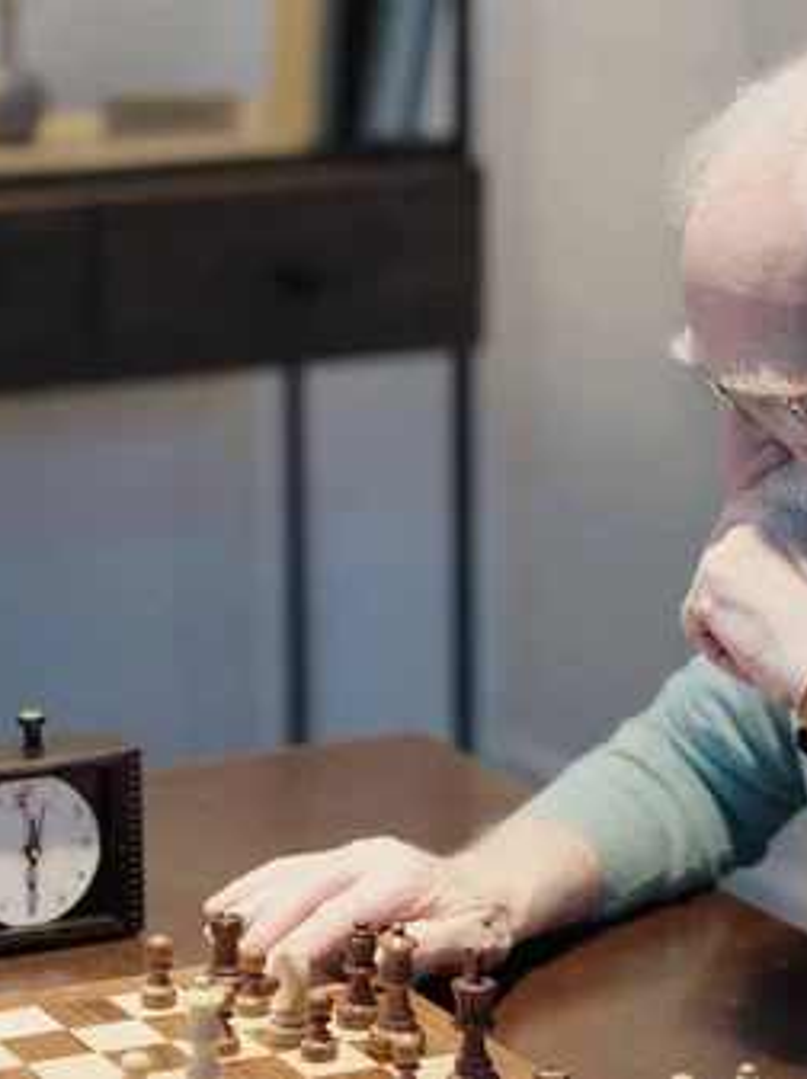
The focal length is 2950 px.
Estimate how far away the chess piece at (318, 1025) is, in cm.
181.5
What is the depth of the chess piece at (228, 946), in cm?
192.4
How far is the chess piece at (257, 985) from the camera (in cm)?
191.3
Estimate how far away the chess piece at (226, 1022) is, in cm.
183.9
